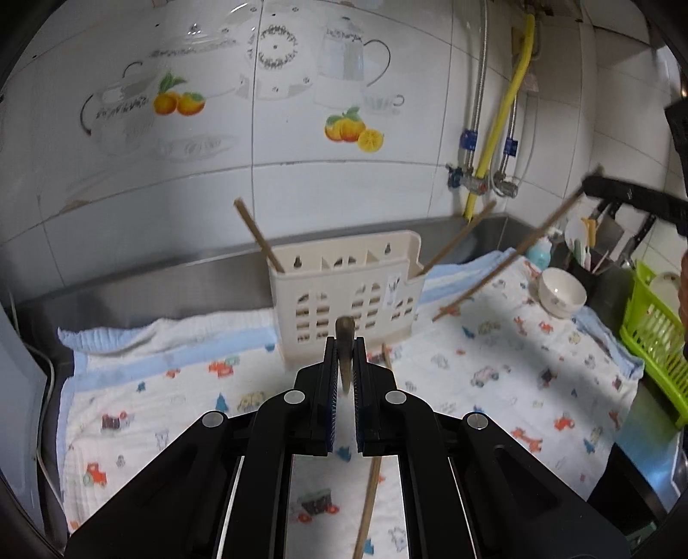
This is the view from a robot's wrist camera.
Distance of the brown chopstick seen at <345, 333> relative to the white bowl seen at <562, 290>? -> around 0.615 metres
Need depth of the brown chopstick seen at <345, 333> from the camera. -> around 0.114 metres
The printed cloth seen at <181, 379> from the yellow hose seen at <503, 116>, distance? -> around 0.693 metres
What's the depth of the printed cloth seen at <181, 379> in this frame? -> around 0.275 metres
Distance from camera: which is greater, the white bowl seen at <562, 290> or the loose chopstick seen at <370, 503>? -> the white bowl
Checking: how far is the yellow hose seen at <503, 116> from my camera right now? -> around 0.380 metres
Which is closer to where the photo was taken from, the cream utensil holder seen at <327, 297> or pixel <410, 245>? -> the cream utensil holder seen at <327, 297>
